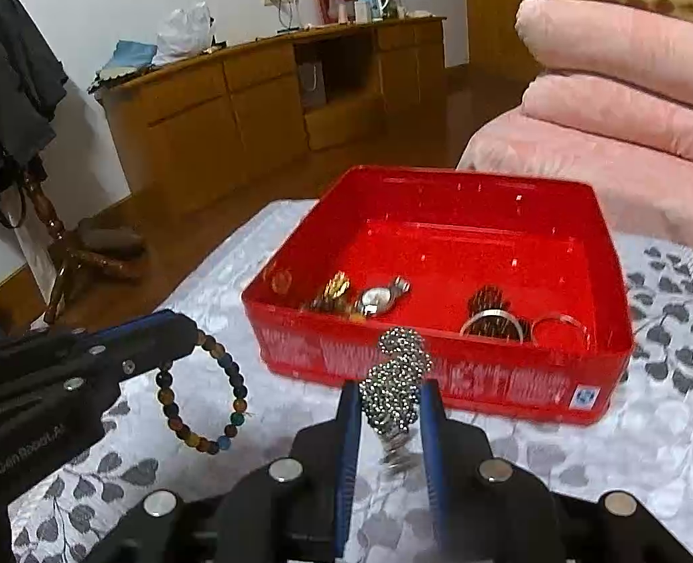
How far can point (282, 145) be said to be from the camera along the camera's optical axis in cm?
181.4

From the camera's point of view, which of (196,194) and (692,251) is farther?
(196,194)

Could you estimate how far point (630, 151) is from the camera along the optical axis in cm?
68.2

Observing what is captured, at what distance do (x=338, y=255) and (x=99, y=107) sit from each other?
5.700 ft

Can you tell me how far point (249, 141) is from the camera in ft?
5.50

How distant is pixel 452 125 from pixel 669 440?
7.453ft

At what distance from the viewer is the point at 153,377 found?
0.31 metres

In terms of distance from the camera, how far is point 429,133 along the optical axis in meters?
2.10

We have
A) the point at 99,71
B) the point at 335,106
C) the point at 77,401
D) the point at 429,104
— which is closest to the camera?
the point at 77,401

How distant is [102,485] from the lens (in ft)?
0.76

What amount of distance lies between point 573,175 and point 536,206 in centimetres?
38.3

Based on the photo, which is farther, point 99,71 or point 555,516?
point 99,71

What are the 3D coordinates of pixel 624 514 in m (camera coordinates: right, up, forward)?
(0.052, -0.044, 0.055)

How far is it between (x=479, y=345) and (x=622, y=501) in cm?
15.1

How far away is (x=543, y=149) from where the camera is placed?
72.1 centimetres

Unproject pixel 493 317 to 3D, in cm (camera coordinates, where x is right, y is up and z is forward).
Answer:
(10.6, -2.6, 28.4)

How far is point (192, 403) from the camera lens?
28.5 centimetres
